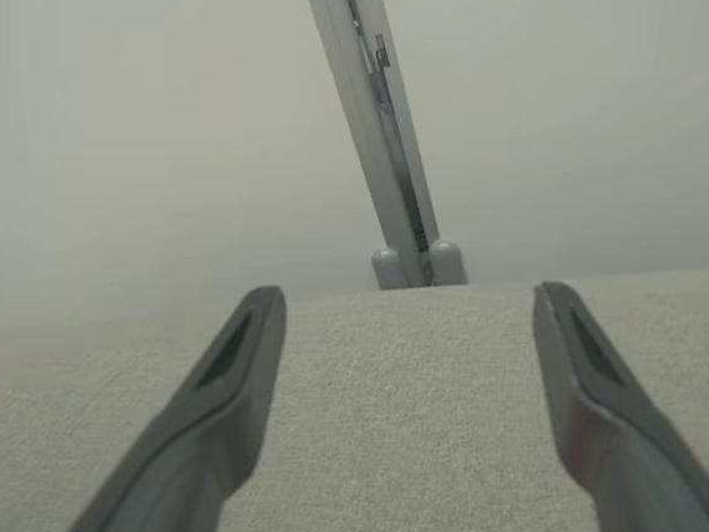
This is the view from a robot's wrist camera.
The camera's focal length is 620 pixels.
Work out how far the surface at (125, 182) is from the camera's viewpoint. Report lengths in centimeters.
83 cm.
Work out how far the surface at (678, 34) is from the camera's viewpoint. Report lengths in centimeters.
54 cm.
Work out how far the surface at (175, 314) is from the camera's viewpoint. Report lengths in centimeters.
56 cm.
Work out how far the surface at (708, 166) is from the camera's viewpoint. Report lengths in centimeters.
60 cm.
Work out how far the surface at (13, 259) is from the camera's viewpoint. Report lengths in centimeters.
98 cm.
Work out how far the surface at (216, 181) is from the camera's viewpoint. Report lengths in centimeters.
79 cm.
